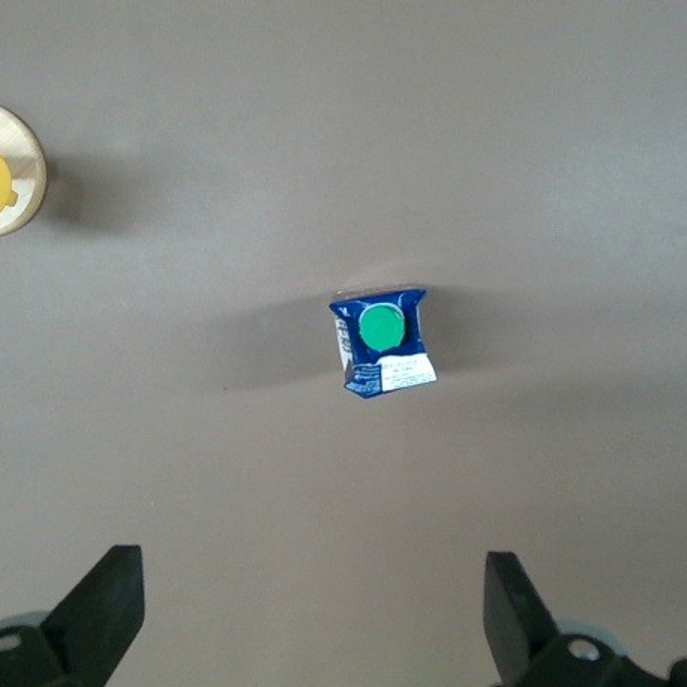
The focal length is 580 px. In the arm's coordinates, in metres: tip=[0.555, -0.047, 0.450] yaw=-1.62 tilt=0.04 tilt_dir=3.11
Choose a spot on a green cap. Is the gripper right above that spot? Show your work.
Green cap: at (381, 320)
Going straight down, the gripper lands at: (341, 369)
Error right in the picture ≈ 0.033 m
Error up in the picture ≈ 0.061 m
Picture right, in the arm's axes = (cos(yaw), sin(yaw)) = (cos(-1.62), sin(-1.62)) = (-0.049, -0.999)
Picture up, in the arm's axes = (-sin(yaw), cos(yaw)) = (0.999, -0.049)
Move = error right * picture right + error up * picture up = 0.033 * (-0.049, -0.999) + 0.061 * (0.999, -0.049) = (0.059, -0.036) m
New position = tip + move = (0.555, -0.047) + (0.059, -0.036) = (0.614, -0.083) m
Length of the move = sqrt(0.059^2 + (-0.036)^2) = 0.069 m
Lined up (within 0.02 m)? 0.069 >= 0.02, so no
